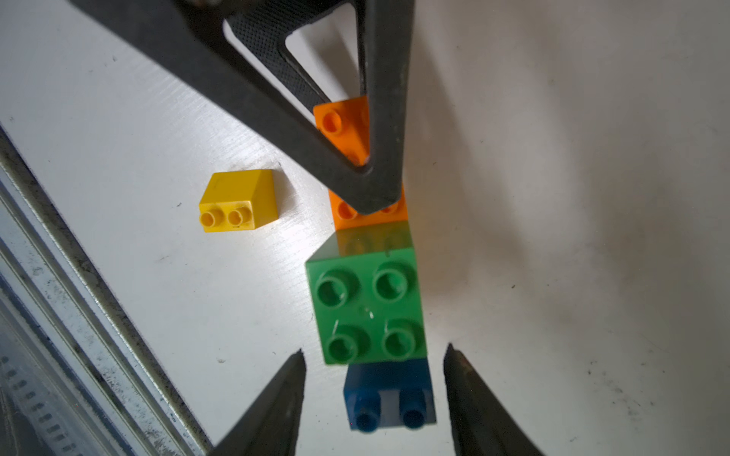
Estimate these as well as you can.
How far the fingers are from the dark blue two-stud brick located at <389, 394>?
10 mm

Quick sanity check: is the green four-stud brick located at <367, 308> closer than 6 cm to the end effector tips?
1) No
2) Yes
2)

